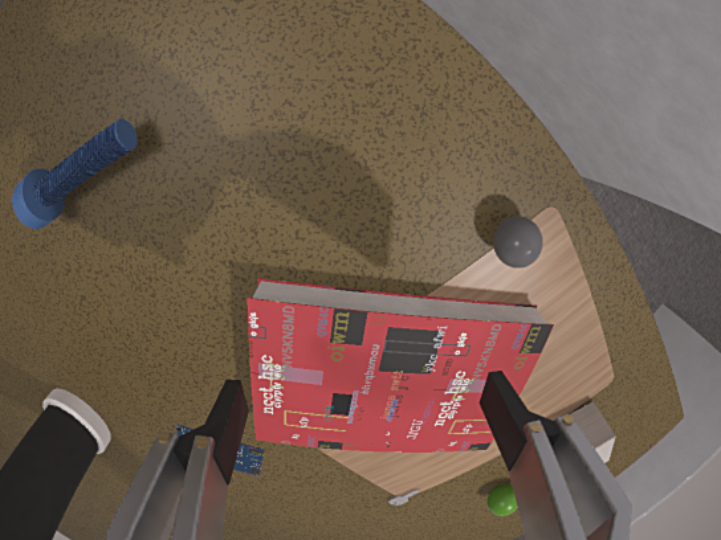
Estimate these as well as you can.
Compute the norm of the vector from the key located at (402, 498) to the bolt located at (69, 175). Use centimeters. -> About 41 centimeters.
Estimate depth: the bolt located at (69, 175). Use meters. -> That's 0.14 meters.
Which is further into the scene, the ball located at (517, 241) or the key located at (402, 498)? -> I think the key.
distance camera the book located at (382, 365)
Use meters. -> Somewhere near 0.20 meters.
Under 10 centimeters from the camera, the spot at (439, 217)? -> No
